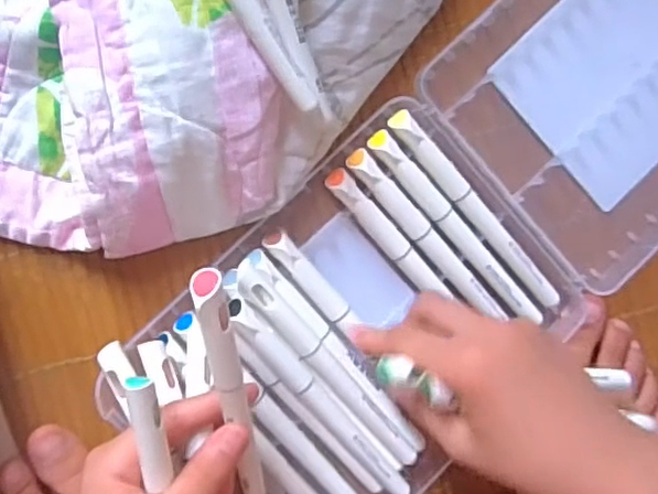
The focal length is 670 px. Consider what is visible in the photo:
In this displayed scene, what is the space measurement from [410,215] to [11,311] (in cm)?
20.4

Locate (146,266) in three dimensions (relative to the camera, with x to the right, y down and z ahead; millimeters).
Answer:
(-90, 9, 327)

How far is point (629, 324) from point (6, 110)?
351 mm

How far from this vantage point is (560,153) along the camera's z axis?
0.376m

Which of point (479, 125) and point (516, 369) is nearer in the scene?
point (516, 369)

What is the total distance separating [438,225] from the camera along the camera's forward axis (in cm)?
35.1

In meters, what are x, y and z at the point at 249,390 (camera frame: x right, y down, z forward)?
(-0.035, 0.060, 0.295)

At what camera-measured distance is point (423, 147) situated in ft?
1.112

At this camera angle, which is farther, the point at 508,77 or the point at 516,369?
the point at 508,77

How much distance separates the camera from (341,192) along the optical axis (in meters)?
0.332

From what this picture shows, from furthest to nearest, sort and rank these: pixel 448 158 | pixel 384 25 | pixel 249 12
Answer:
pixel 448 158
pixel 384 25
pixel 249 12

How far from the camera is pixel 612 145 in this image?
0.381 meters

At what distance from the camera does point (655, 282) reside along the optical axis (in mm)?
397

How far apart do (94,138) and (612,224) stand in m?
0.280

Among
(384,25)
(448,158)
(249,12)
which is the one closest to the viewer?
(249,12)

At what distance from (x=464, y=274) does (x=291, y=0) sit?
0.546 feet

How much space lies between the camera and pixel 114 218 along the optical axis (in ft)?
0.946

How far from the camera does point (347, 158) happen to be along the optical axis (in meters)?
0.337

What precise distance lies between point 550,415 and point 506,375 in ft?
0.072

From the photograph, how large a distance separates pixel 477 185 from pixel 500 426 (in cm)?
12.6

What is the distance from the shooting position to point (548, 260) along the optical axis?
36.9 cm

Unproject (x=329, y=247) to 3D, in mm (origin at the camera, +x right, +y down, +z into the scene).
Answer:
(-1, -1, 349)

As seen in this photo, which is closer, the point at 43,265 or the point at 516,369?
the point at 516,369
